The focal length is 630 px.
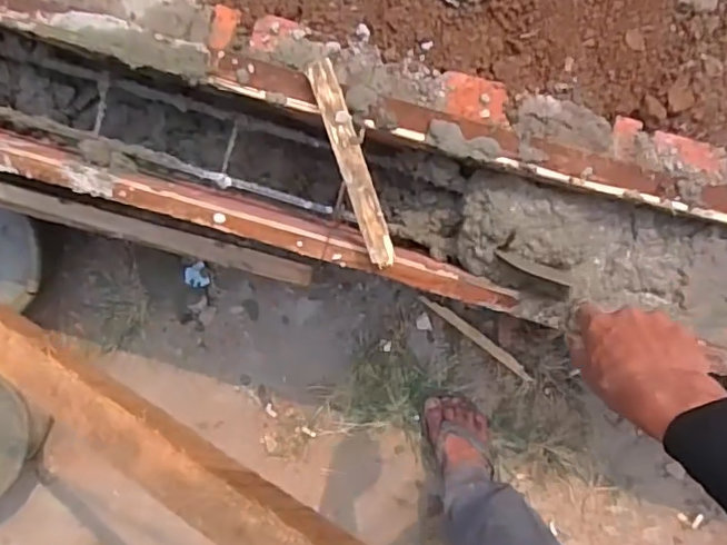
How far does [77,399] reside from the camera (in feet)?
0.709

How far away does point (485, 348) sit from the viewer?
1.100 m

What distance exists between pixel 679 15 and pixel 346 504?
0.946 meters

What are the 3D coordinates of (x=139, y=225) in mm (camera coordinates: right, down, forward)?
(-300, -63, 843)

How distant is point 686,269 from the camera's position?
678 mm

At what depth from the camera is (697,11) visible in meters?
0.890

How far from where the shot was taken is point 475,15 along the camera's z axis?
0.911 metres

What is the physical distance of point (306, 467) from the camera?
1.135 m

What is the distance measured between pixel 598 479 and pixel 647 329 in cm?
69.4

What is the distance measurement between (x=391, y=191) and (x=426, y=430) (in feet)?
1.687

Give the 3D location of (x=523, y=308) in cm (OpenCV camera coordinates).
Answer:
(17.4, 3.9, 68.6)

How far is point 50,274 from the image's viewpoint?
3.567ft

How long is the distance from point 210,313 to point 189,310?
37 mm

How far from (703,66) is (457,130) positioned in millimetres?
496

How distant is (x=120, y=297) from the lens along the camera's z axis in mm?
1110

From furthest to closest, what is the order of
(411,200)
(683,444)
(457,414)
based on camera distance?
(457,414) > (411,200) > (683,444)

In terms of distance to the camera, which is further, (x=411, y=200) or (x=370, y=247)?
(x=411, y=200)

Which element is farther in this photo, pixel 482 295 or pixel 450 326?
pixel 450 326

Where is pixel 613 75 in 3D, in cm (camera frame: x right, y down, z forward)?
(36.2, -28.6, 91.5)

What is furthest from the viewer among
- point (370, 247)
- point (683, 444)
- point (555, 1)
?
point (555, 1)

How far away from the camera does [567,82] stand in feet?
3.015

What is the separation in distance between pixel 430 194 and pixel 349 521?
2.185 feet
